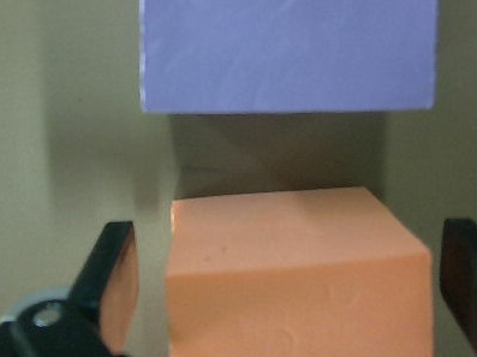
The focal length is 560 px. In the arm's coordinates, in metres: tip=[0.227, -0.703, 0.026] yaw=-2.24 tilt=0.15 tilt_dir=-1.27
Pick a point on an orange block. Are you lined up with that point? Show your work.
Orange block: pixel (299, 290)
Where the gripper would land: (289, 237)
Error right in the picture: about -0.003 m
Error up in the picture: about 0.002 m
Picture right, in the arm's axes = (cos(yaw), sin(yaw)) = (cos(-2.24), sin(-2.24)) = (-0.620, -0.784)
Picture up, in the arm's axes = (-sin(yaw), cos(yaw)) = (0.784, -0.620)
Move = error right * picture right + error up * picture up = -0.003 * (-0.620, -0.784) + 0.002 * (0.784, -0.620) = (0.003, 0.001) m
Target = tip + move = (0.227, -0.703) + (0.003, 0.001) = (0.230, -0.702) m
Length of the move = sqrt(0.003^2 + 0.001^2) = 0.003 m
Lined up (within 0.02 m)? 0.003 < 0.02, so yes
